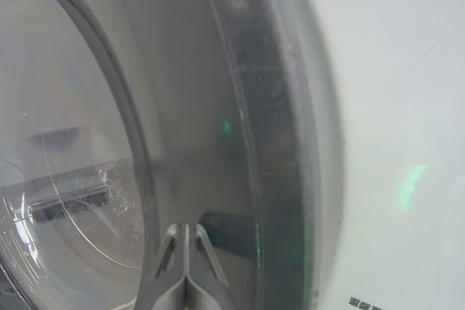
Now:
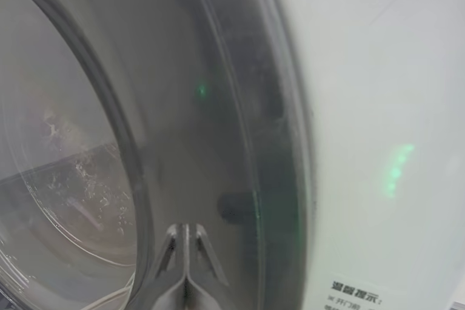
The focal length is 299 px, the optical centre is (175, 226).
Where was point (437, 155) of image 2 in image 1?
[454, 187]
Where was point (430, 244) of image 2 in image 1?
[443, 268]
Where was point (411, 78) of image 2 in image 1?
[435, 118]
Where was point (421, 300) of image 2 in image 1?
out of view
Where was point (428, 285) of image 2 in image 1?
[439, 306]
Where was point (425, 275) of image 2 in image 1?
[437, 296]
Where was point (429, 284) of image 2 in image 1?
[440, 305]
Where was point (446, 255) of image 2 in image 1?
[457, 280]
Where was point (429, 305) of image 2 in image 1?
out of view
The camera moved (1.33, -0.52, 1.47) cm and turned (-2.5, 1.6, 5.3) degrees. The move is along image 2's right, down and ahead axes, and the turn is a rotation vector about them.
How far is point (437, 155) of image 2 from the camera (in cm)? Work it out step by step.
Same point in image 1: (454, 187)
Lens distortion: too large to triangulate
Estimated depth ≈ 11.0 cm
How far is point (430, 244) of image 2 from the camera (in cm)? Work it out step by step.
Same point in image 1: (443, 268)
Lens distortion: too large to triangulate
Estimated depth ≈ 12.2 cm
